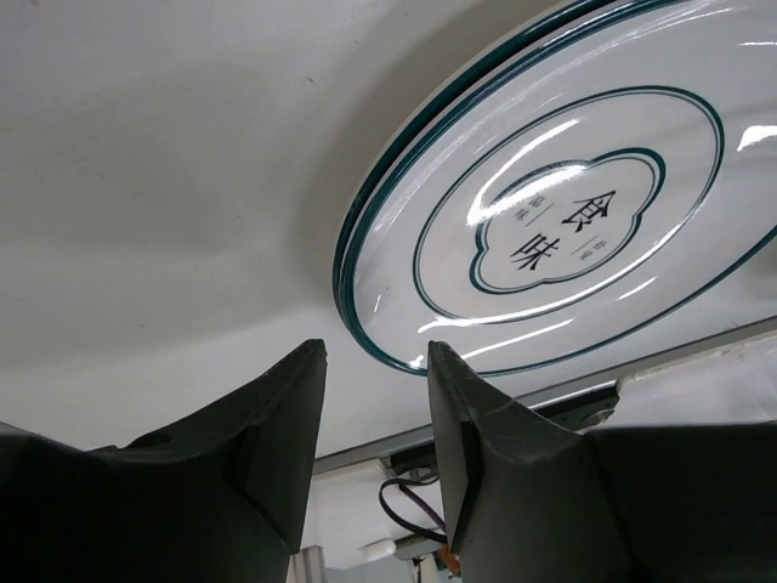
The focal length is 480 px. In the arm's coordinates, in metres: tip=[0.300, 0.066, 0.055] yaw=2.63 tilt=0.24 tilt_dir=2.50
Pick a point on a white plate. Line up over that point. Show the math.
White plate: at (546, 219)
Where the gripper would land: (354, 275)
Gap right in the image ≈ 0.073 m
Gap up in the image ≈ 0.009 m
Image right, in the arm's axes = (cos(yaw), sin(yaw)) = (cos(2.63), sin(2.63)) = (-0.872, 0.490)
Image up, in the arm's axes = (-sin(yaw), cos(yaw)) = (-0.490, -0.872)
Move = gap right * image right + gap up * image up = 0.073 * (-0.872, 0.490) + 0.009 * (-0.490, -0.872) = (-0.068, 0.028) m
New position = tip + move = (0.300, 0.066) + (-0.068, 0.028) = (0.232, 0.094) m
Distance to move = sqrt((-0.068)^2 + 0.028^2) = 0.074 m
Lined up before the move (within 0.02 m)? 0.074 >= 0.02, so no
